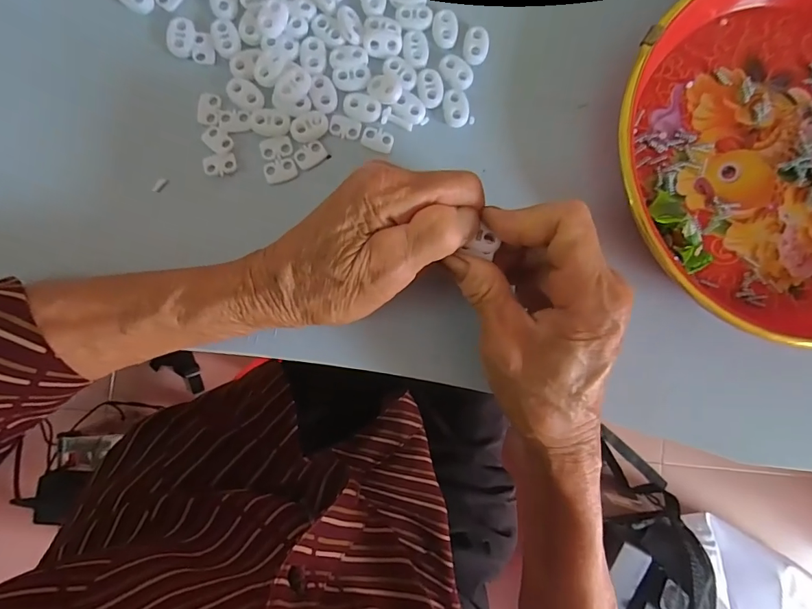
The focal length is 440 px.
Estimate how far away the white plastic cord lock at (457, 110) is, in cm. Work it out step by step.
Edge pixels: (455, 89), (455, 127)
Real span ≈ 2.3 cm
Span in the image = 127 - 89 = 38 px
Depth = focal length × real span / span in the image = 440 × 2.3 / 38 = 26.6 cm
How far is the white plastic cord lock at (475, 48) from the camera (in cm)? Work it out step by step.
Edge pixels: (479, 26), (472, 65)
Real span ≈ 2.4 cm
Span in the image = √((479 - 472)² + (65 - 26)²) = 40 px
Depth = focal length × real span / span in the image = 440 × 2.4 / 40 = 26.4 cm
